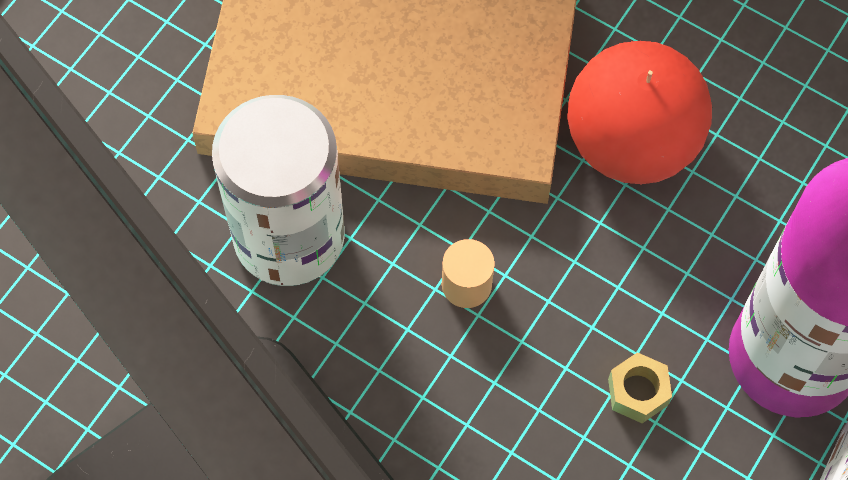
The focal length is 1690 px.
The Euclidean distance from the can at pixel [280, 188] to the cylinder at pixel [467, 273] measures 0.134 m.
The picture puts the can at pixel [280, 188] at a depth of 0.881 m.
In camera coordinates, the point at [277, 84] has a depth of 1.010 m.
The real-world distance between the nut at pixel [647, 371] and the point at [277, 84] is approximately 0.277 m.
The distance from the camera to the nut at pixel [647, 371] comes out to 0.961 m.
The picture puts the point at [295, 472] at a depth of 0.482 m.
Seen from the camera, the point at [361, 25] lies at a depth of 1.026 m.
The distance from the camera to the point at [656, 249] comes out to 1.001 m.
